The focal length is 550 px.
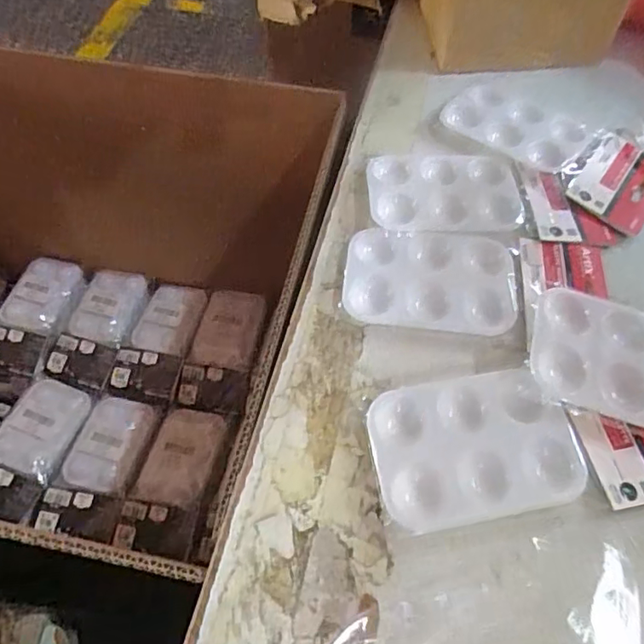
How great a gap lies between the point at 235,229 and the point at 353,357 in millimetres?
523

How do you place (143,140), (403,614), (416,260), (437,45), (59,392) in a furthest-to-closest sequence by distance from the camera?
(59,392) → (143,140) → (437,45) → (416,260) → (403,614)

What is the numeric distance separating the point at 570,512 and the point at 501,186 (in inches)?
9.74

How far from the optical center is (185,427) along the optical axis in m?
0.76

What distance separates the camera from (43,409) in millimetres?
782

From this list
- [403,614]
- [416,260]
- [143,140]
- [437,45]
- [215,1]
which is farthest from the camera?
[215,1]

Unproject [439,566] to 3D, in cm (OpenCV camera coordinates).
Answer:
(6.6, 13.5, 31.6)

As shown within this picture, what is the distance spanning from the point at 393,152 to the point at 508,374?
215 millimetres

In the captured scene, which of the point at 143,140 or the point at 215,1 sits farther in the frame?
the point at 215,1

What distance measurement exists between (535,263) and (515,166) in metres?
0.10

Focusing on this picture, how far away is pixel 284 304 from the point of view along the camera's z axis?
41.0cm

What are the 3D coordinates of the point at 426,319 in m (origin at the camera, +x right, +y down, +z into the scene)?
(0.073, -0.003, 0.385)

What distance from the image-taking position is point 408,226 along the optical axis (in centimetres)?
41.8

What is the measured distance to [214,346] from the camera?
822 millimetres

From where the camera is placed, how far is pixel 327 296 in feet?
1.34

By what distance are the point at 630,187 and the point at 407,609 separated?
14.34 inches

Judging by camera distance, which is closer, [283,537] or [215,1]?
[283,537]

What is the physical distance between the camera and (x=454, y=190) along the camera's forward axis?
0.44m

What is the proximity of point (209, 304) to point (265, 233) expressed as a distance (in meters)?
0.14

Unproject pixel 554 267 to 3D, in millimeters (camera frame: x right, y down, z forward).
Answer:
(175, -41, 405)

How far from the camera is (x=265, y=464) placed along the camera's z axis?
1.153ft

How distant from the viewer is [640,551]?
0.32 metres

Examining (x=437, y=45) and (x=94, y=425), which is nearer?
(x=437, y=45)
